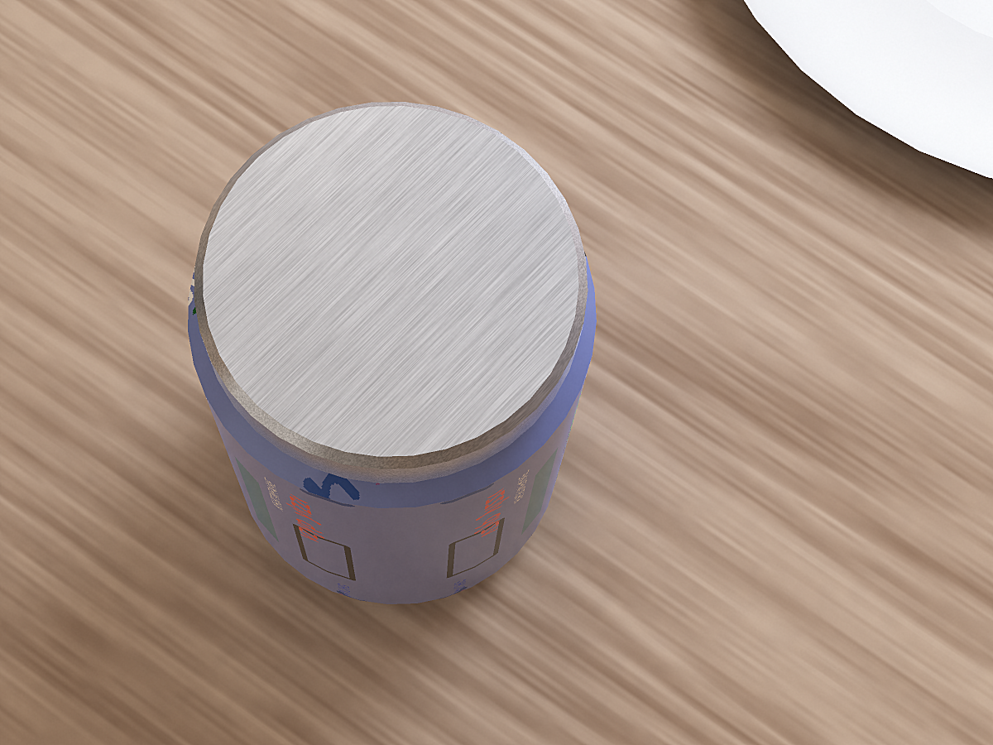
Input: Of the jar @ 393,345 and point 962,69, which sits deeper in the scene?
Output: point 962,69
Input: dist point 800,573 to the jar @ 393,345 (cm)?
Output: around 17.1 centimetres
Input: Find the depth of point 217,266. Give it in cm.
Output: around 35.7 centimetres
Input: What's the camera's distance to point 496,372 (cm)?
Output: around 35.3 centimetres
Input: Please report the distance between the lens and point 412,421. Give it in cm.
Output: around 34.9 centimetres
Input: ok so point 254,130 and point 312,298, which one is further away from the camera in this shot
Output: point 254,130
Input: Estimate depth: point 800,573. Give it in cm.
Output: around 47.7 centimetres
